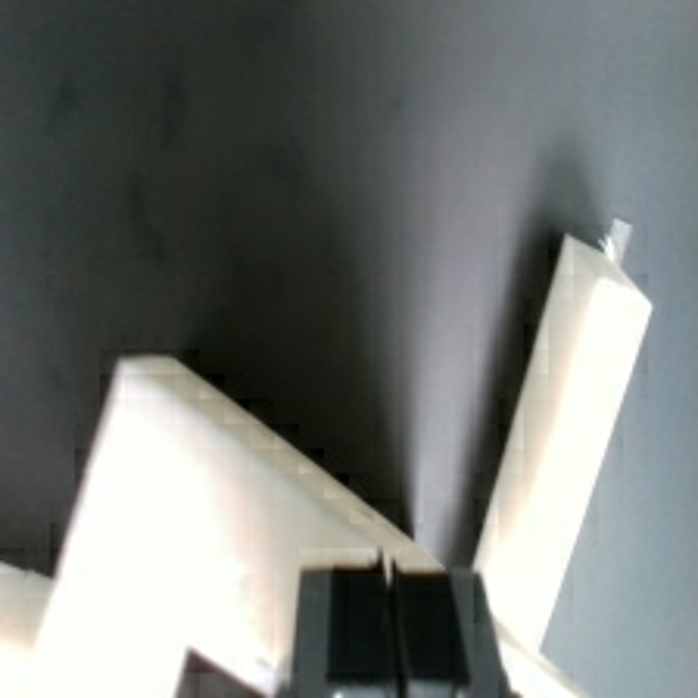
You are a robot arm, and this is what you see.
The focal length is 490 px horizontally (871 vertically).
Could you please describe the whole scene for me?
Several pale, angular pieces stand out brightly against a smooth grey background, with dark shadows beside them. A wide piece is on the left and a narrow bar slants upward on the right. The dark jaws of a gripper are visible at the bottom.
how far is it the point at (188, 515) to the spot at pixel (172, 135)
about 8.4 cm
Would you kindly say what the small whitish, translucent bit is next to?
It is next to the upper end of the long pale bar on the right.
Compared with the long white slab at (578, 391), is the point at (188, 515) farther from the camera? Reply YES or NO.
NO
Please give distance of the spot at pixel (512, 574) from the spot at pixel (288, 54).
about 14.7 cm
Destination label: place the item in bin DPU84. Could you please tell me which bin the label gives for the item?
Bin DPU84.
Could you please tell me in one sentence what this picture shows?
It shows a close view of pale, straight-edged pieces against a plain dark grey surface, with a dark gripper at the bottom edge.
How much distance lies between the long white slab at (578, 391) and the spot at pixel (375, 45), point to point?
about 10.4 cm
